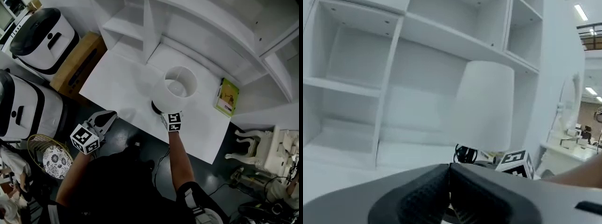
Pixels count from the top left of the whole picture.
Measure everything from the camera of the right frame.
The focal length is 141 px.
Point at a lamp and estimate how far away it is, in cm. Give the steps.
Pixel: (484, 101)
Edges: (479, 150), (487, 62)
Size in pixels = sqrt((487 - 479)^2 + (150 - 62)^2) = 88 px
True size ≈ 17.7 cm
Distance = focal length * true size / size in pixels = 141 * 17.7 / 88 = 28.4 cm
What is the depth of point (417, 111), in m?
0.69
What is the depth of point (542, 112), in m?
1.15
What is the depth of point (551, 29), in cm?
107.2
